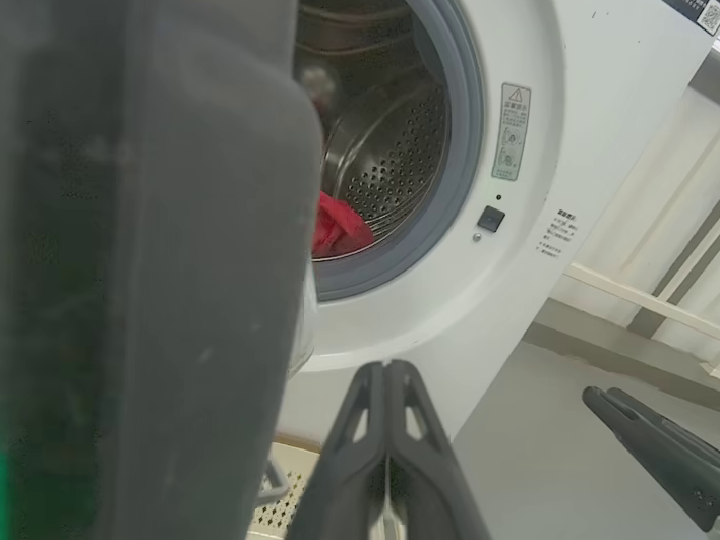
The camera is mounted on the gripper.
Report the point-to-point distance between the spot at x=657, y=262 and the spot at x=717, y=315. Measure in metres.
Roughly 0.25 metres
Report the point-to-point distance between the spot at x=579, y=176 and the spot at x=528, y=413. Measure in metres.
Roughly 0.78 metres
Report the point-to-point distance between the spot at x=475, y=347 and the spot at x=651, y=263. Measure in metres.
Roughly 1.14 metres
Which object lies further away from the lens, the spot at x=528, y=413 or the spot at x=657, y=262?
The spot at x=657, y=262
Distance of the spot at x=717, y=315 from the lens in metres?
Roughly 1.40 metres
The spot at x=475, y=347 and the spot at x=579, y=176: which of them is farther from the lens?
The spot at x=475, y=347
